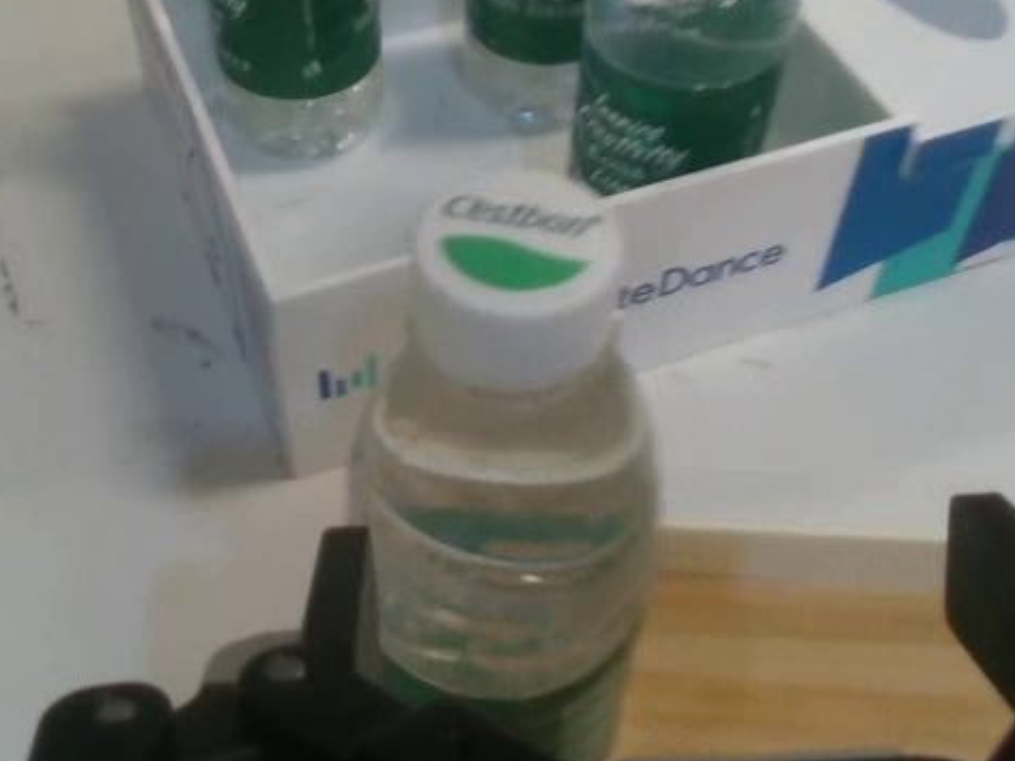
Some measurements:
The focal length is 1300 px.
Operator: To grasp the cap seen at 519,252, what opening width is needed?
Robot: 1.1 inches
